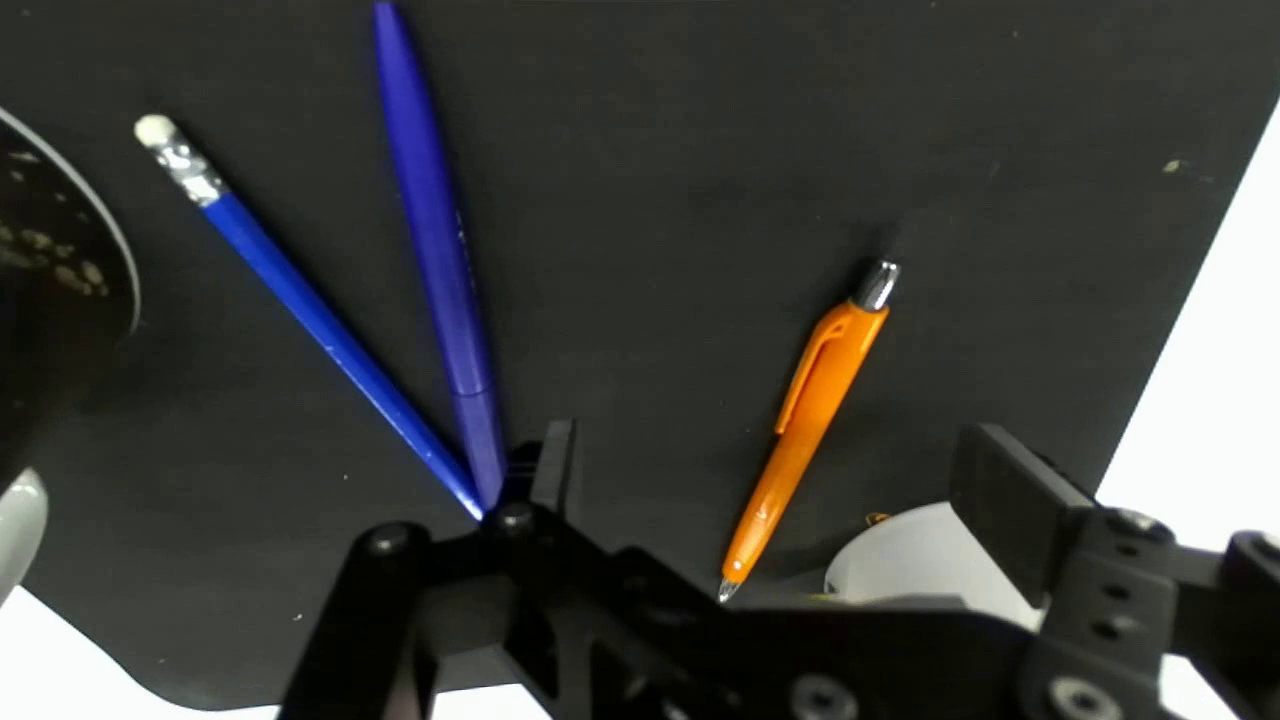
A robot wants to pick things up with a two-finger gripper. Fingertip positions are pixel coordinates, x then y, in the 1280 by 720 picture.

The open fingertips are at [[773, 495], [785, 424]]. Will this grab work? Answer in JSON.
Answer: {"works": false, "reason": "too_narrow"}

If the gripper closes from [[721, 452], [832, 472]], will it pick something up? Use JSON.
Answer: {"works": true}

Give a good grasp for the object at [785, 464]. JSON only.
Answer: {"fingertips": [[729, 457], [827, 466]]}

